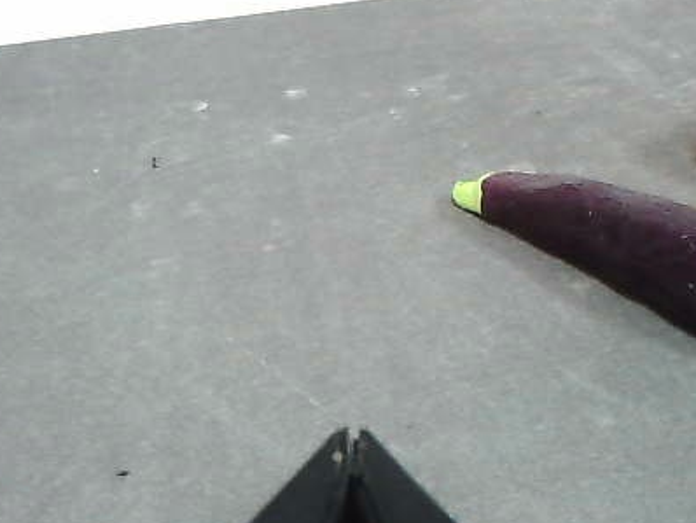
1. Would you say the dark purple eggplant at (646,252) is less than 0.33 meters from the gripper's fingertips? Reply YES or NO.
YES
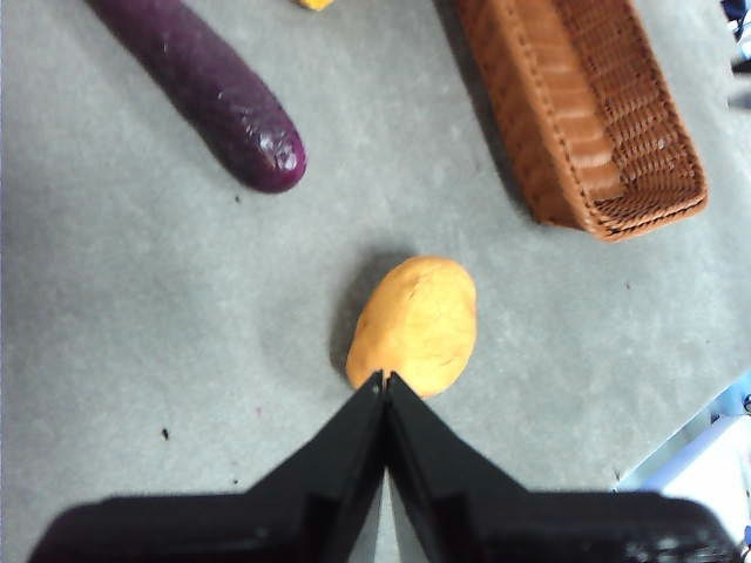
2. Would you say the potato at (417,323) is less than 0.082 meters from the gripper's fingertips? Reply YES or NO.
NO
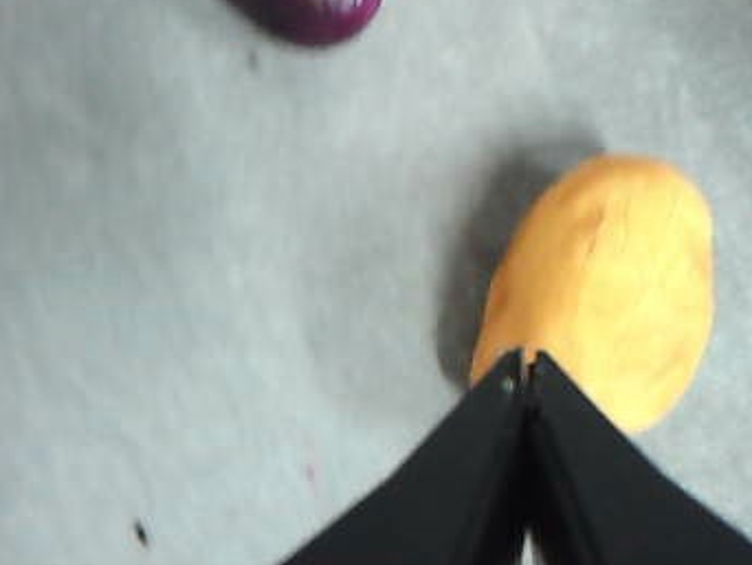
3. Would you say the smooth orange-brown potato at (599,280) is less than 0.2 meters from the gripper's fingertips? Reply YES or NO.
YES
